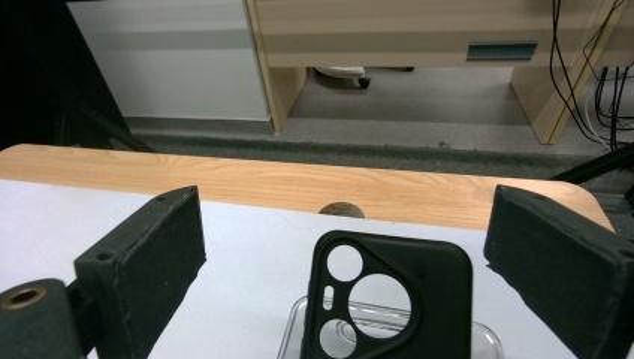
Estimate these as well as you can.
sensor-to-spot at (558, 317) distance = 0.07 meters.
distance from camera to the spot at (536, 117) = 1.40 meters.
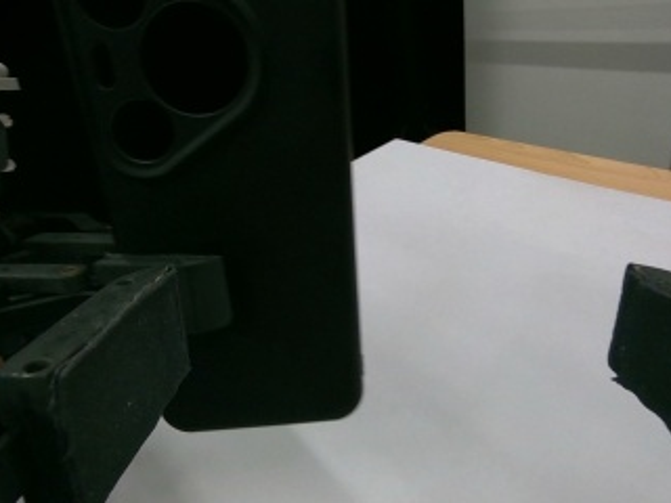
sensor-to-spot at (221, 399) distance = 0.16 meters.
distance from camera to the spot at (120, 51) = 0.12 meters.
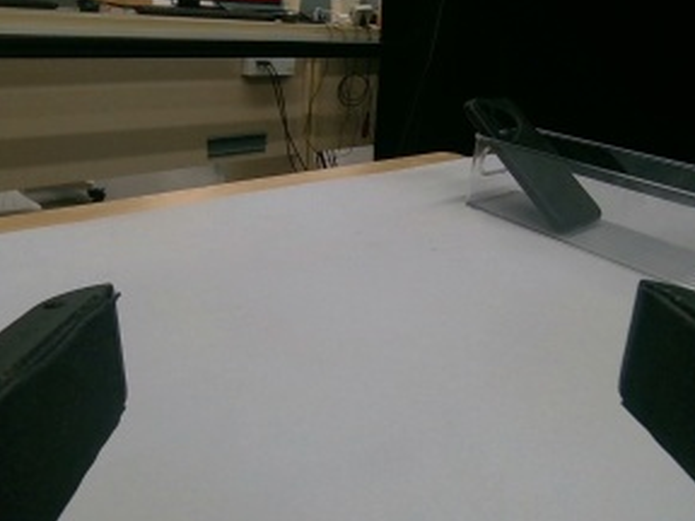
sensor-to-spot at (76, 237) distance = 0.40 meters.
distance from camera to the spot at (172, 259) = 0.38 meters.
